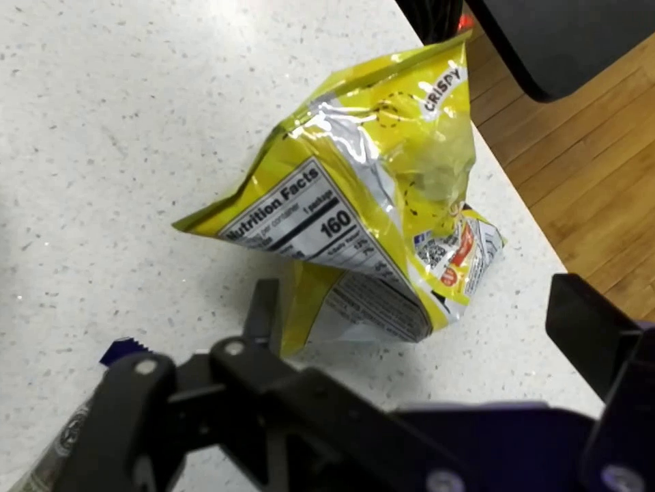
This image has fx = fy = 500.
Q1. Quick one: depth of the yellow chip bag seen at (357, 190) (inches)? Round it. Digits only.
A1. 7

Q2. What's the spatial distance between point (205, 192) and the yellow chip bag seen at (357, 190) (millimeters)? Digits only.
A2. 101

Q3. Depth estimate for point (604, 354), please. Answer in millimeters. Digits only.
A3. 129

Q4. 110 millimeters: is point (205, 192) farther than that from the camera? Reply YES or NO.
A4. YES

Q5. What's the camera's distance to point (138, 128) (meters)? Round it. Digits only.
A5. 0.24

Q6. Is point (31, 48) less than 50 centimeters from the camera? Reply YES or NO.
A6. YES

